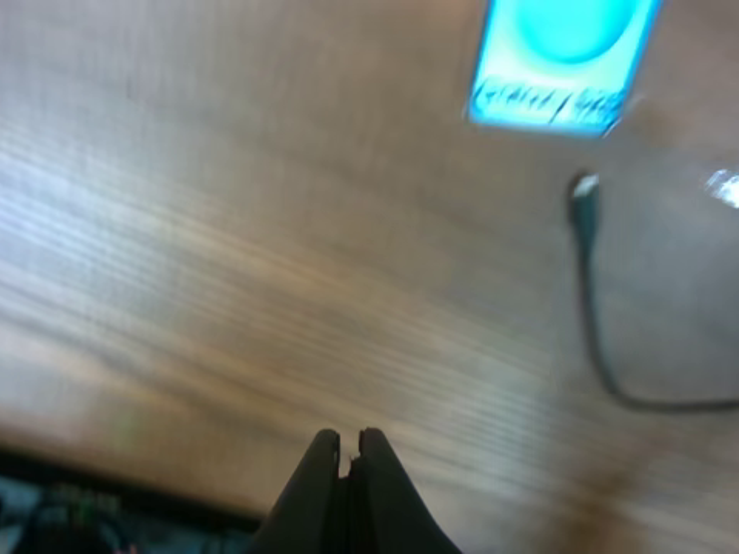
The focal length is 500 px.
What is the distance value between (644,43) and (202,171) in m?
0.208

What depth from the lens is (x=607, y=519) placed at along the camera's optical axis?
38.5cm

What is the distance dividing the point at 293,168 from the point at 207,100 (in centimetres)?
5.0

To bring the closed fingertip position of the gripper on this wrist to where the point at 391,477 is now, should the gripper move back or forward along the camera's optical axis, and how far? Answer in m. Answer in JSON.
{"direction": "back", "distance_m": 0.023}

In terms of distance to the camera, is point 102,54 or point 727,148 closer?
point 102,54

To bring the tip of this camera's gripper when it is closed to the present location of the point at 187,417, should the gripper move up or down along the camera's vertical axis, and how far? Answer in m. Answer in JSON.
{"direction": "down", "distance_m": 0.060}

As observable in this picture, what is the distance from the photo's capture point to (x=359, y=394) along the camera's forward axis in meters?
0.319

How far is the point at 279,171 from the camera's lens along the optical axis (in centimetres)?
24.6

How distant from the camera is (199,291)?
27.9 centimetres

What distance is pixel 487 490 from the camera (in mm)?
366

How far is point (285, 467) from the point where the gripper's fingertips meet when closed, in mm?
281

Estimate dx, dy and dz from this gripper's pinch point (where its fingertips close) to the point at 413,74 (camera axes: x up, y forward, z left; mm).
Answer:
(125, 131, -24)

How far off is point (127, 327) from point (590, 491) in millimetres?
340

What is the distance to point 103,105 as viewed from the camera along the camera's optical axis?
0.229 meters

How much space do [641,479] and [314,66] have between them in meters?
0.354

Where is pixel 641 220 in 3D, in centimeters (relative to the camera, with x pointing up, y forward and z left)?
(2.9, 26.3, -14.1)

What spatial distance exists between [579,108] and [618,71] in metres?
0.021

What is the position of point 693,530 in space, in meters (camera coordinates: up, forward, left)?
(-0.197, 0.393, -0.252)

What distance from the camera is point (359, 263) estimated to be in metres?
0.272

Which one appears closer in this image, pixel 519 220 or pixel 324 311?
pixel 519 220

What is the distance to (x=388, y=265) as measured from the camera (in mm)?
273

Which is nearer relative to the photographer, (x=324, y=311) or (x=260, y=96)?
(x=260, y=96)

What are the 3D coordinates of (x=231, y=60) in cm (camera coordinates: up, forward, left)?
(9.7, 22.1, 6.2)

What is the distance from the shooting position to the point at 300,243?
26.6 cm

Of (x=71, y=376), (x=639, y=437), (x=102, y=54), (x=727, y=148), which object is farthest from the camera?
(x=639, y=437)

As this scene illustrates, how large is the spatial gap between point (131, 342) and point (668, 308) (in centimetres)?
31.5

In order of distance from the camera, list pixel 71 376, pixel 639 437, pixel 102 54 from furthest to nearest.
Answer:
pixel 639 437 → pixel 71 376 → pixel 102 54
